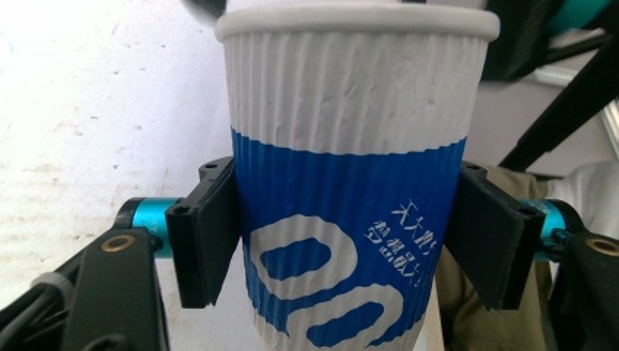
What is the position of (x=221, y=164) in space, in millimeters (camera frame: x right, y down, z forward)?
(-27, -3, 97)

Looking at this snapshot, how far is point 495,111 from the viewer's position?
1.136 m

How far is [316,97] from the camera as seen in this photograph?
6.0 cm

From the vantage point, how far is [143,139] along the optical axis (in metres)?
0.218

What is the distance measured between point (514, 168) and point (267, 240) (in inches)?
22.23

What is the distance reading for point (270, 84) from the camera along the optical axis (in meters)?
0.063

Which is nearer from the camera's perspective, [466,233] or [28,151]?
[466,233]

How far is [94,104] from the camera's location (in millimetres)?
227

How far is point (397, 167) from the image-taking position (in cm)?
6.5

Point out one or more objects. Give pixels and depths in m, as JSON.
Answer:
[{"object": "cup", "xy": [351, 220], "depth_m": 0.069}]

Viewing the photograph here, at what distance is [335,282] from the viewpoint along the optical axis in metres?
0.075

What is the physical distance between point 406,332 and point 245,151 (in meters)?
0.065

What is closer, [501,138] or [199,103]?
[199,103]

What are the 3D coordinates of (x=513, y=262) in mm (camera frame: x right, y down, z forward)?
(46, 20, 70)

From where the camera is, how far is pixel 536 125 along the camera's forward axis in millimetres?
442

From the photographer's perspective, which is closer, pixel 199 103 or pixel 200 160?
pixel 200 160

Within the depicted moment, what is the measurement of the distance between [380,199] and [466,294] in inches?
12.23

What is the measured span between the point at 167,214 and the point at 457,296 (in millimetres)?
329
